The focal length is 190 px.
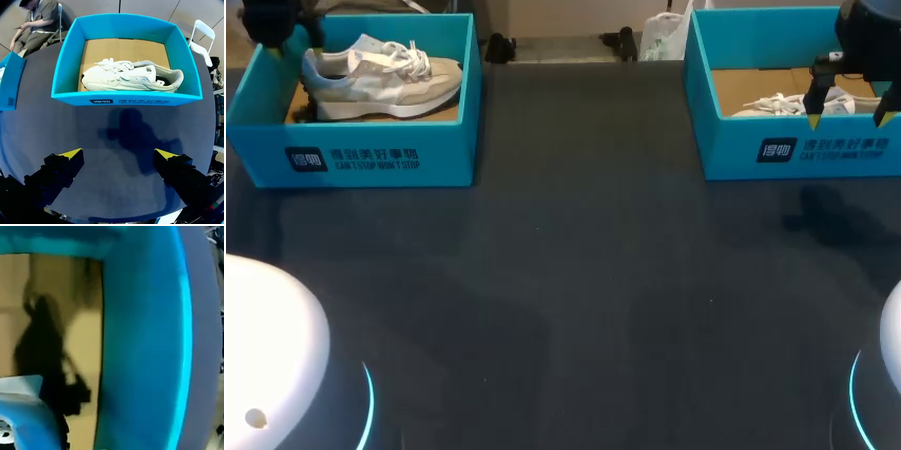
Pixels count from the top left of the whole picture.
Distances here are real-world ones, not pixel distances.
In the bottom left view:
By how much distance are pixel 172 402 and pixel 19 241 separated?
0.203 meters

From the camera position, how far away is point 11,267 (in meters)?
0.196

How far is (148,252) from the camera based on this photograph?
0.136 metres

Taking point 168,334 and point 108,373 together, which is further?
point 108,373

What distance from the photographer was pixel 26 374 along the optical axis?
19.6cm

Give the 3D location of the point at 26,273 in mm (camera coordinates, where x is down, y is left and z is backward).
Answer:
(-79, 92, -202)

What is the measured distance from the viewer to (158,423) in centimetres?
11.5

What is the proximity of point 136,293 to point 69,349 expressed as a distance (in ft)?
0.337

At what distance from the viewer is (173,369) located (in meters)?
0.111

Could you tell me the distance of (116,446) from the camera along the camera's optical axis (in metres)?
0.165

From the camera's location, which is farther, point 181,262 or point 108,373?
point 108,373

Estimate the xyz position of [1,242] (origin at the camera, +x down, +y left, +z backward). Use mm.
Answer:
(-111, 106, -167)

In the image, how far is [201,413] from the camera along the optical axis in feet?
0.990

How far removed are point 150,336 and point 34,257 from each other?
0.543 feet

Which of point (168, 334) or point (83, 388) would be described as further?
point (83, 388)

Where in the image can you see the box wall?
[140,338]

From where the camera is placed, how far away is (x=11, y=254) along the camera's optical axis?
19.6 centimetres

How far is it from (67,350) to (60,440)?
0.109 meters
